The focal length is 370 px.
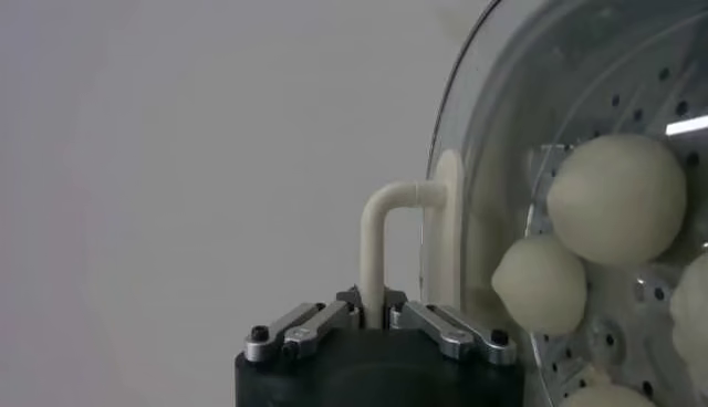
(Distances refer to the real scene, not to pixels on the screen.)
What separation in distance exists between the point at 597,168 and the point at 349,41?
1.473ft

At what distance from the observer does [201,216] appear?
1.784ft

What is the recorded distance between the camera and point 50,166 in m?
0.53

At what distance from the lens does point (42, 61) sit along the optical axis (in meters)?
0.53

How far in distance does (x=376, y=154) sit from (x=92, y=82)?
0.44 metres

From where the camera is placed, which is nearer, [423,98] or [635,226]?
[635,226]

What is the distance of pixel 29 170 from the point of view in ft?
1.74

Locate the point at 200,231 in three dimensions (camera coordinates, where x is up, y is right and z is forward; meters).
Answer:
(-0.040, -0.232, 0.543)

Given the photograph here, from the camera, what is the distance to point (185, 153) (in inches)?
21.42

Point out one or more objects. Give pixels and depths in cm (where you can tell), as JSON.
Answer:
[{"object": "white handle", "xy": [378, 223]}, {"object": "round glass lid", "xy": [575, 101]}, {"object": "smooth cream-white steamed baozi", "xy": [616, 199], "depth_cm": 19.1}]

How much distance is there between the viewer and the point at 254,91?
1.797 ft

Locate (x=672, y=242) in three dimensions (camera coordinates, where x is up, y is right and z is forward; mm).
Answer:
(-24, 204, 232)

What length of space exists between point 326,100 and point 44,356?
1.822ft

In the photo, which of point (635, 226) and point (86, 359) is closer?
point (635, 226)

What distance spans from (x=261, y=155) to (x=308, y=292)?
218 mm

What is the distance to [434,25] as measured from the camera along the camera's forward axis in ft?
1.85

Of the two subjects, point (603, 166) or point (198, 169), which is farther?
point (198, 169)

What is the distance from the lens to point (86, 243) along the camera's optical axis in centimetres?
53.1
